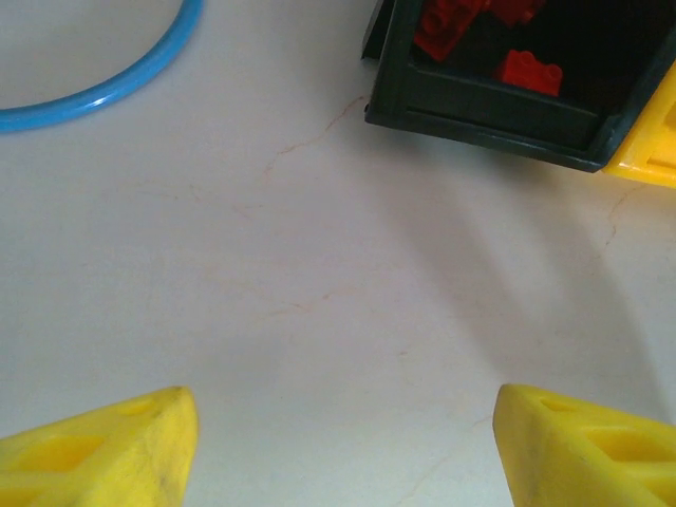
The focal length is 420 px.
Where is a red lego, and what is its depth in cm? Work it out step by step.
Location: (522, 71)
Edges: (503, 63), (561, 79)
Apparent size = √((561 − 503)² + (79 − 63)²) = 60 px
True size ≈ 3.2 cm
Depth = focal length × true size / apparent size = 420 × 3.2 / 60 = 22.4 cm
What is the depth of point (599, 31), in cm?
20.4
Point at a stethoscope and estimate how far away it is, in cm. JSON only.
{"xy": [67, 108], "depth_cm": 17.3}
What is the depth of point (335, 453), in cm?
16.9
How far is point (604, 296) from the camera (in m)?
0.217
